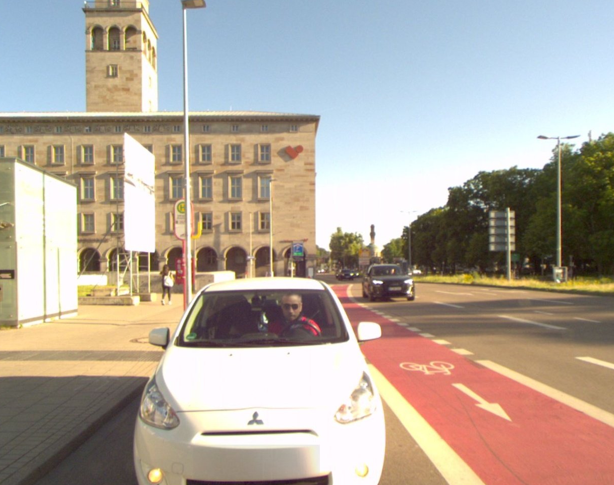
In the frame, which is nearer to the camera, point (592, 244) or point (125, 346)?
point (125, 346)

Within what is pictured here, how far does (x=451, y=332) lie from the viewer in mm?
11139

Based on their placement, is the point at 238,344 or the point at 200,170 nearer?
the point at 238,344

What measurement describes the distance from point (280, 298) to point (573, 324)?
417 inches

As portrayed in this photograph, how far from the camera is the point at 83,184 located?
55.3 meters

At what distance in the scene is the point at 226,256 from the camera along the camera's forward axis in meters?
55.8

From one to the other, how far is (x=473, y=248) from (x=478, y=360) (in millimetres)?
71088

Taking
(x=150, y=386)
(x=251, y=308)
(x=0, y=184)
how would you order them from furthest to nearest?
(x=0, y=184) > (x=251, y=308) > (x=150, y=386)

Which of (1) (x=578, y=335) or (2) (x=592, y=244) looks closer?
(1) (x=578, y=335)

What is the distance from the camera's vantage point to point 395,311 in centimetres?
1675

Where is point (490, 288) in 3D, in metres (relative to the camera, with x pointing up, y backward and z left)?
(-2.91, -28.63, -11.28)

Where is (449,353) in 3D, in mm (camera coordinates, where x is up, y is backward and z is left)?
(-2089, -8552, -2644)

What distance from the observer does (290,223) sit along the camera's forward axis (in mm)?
56334

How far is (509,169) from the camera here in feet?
247

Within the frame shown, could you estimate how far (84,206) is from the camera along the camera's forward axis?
55.2 metres

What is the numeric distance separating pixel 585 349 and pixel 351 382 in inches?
294

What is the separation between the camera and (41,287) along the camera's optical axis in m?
12.3

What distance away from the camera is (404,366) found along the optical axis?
7.62 meters

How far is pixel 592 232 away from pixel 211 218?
49.1 m

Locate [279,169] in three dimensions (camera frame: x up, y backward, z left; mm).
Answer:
(8736, -56585, 3510)

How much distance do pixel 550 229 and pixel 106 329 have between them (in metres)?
54.7

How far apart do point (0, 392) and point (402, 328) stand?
356 inches

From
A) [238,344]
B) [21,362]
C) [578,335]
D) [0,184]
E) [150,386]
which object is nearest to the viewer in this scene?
[150,386]
